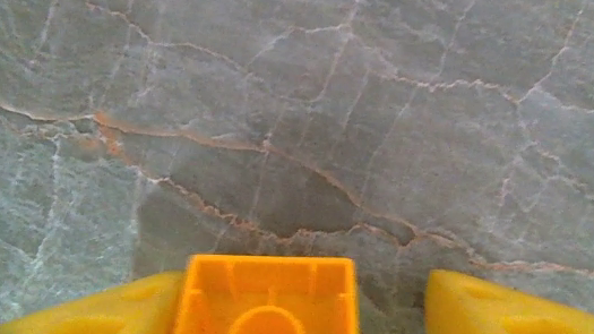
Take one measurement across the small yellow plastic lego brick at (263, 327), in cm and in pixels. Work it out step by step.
Physical span ~ 3.2 cm
Endpoints: (174, 327), (358, 327)
Span in pixels = 358 - 174 = 184 px
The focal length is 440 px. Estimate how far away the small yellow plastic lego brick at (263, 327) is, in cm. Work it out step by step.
Distance = focal length * physical span / span in pixels = 440 * 3.2 / 184 = 7.7 cm
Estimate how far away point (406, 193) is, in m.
0.095
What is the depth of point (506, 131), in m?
0.095
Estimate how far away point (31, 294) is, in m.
0.094
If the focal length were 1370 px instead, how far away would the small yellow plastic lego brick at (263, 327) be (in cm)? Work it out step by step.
Distance = focal length * physical span / span in pixels = 1370 * 3.2 / 184 = 23.8 cm
